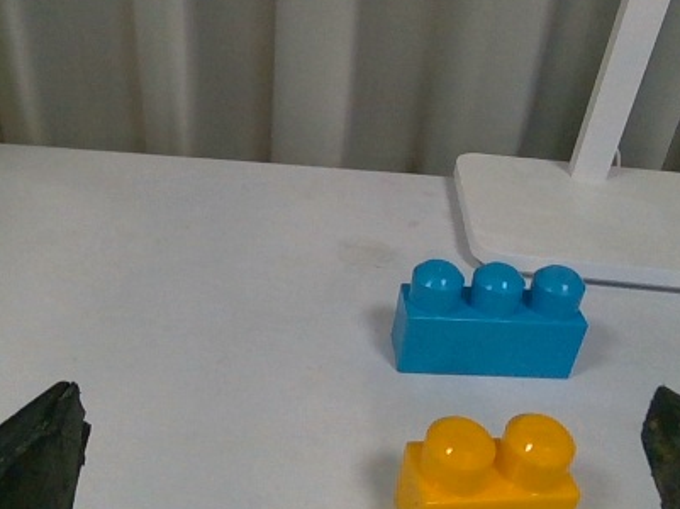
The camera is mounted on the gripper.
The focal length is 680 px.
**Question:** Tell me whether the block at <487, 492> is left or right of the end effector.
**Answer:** To center on the block at <487, 492>, the arm must translate right.

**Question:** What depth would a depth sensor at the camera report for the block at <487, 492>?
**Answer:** The range from the camera to the block at <487, 492> is 258 mm.

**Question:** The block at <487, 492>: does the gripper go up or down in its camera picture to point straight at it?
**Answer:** Judging by the wrist camera, the tool tip reaches alignment with the block at <487, 492> by moving down.

